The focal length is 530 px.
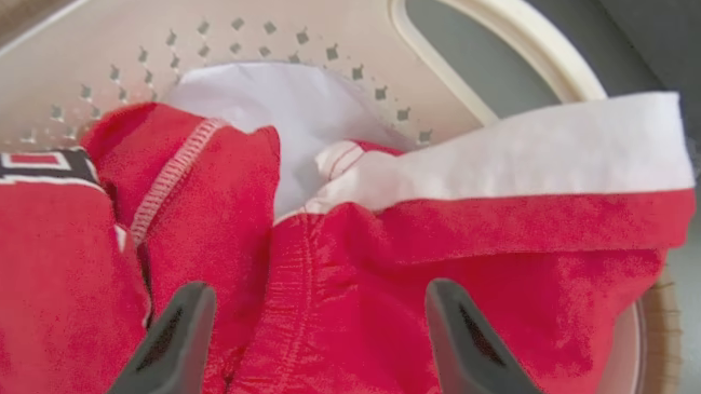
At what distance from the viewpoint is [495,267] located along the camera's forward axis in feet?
0.53

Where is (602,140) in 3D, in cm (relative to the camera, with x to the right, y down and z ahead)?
(6.5, -1.4, 14.4)

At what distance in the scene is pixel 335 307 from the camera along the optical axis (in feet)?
0.62

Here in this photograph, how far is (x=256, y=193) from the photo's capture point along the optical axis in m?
0.21

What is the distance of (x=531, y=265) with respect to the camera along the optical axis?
0.15 meters

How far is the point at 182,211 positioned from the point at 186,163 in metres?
0.02

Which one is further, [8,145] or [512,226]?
[8,145]

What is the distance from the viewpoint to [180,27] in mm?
208

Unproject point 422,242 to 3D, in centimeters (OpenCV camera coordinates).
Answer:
(2.3, 1.4, 16.8)

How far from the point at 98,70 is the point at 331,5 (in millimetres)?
94

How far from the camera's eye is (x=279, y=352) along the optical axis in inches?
7.27

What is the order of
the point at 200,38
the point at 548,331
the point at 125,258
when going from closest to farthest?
the point at 548,331, the point at 125,258, the point at 200,38

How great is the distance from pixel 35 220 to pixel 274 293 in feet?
0.28

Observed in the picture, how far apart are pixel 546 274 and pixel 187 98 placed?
0.16 meters

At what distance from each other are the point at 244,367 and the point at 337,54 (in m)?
0.12

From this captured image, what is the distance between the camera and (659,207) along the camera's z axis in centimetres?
13.9

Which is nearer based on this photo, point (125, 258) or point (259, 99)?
point (125, 258)

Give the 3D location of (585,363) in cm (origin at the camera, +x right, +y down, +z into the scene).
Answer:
(6.4, 4.6, 14.4)

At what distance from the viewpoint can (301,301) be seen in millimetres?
188

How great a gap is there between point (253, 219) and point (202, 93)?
2.60 inches

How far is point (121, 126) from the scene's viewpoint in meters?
0.21

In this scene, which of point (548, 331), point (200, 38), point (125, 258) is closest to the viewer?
point (548, 331)

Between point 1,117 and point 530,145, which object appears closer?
point 530,145
